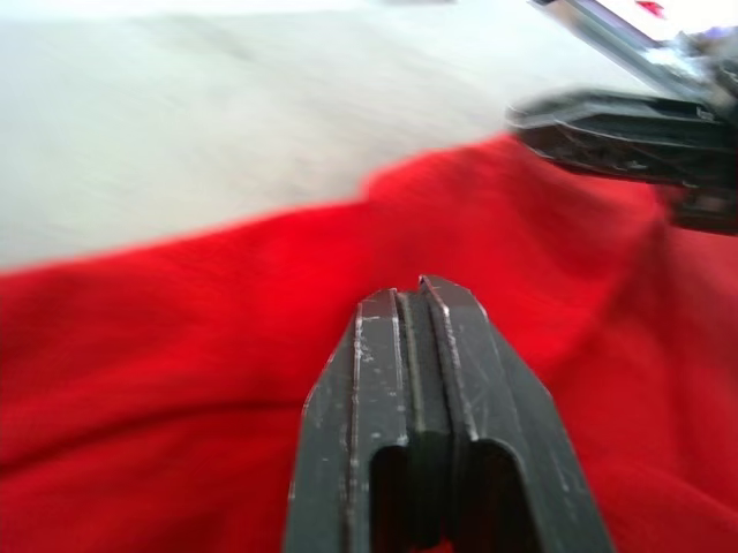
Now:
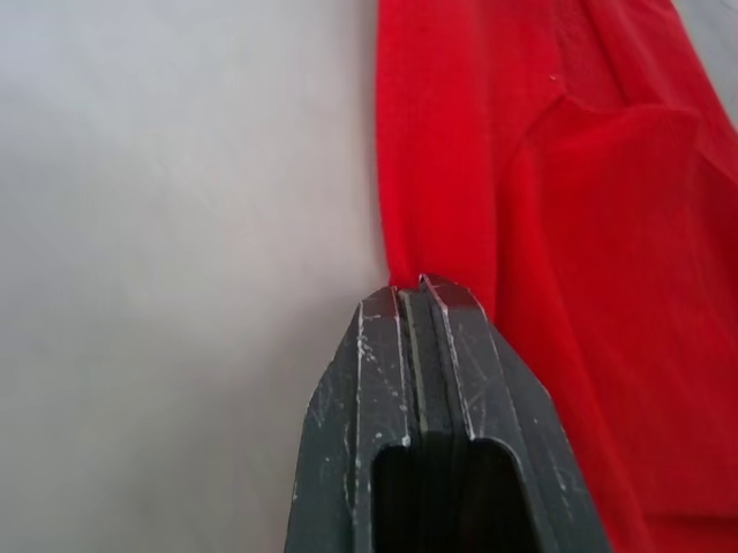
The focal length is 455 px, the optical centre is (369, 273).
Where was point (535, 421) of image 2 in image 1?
on the gripper
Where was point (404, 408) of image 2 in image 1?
on the gripper
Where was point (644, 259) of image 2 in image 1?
hidden
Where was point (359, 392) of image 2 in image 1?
on the gripper
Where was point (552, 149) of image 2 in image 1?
hidden
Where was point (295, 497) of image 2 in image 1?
on the gripper
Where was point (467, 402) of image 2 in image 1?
on the gripper
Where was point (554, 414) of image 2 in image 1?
on the gripper
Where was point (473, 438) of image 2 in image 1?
on the gripper
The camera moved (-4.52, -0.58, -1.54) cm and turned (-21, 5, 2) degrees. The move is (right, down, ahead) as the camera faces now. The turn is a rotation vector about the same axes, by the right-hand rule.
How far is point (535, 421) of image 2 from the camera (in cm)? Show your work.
Same point in image 1: it moves with the camera, so can't triangulate
Depth ~ 5.8 cm
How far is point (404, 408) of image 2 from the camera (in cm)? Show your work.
Same point in image 1: it moves with the camera, so can't triangulate
Depth ~ 5.8 cm
